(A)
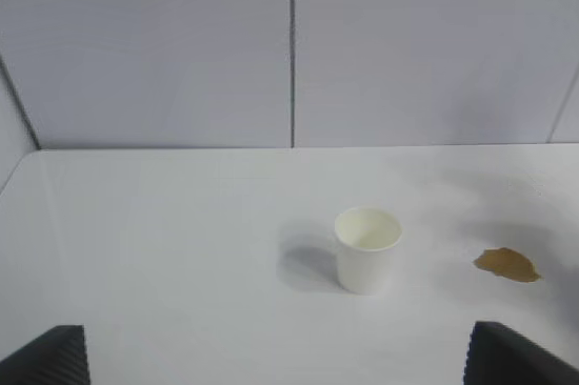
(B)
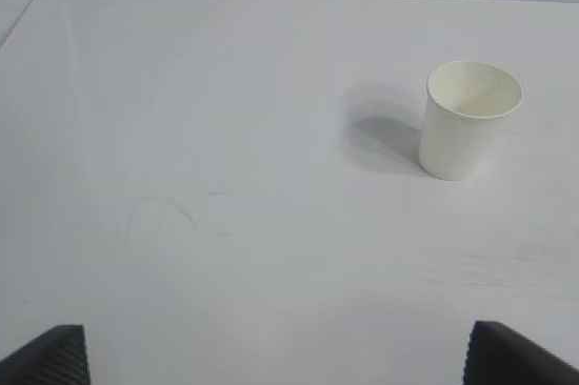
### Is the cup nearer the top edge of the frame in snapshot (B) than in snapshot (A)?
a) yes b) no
a)

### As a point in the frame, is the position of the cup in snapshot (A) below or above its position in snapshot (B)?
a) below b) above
a)

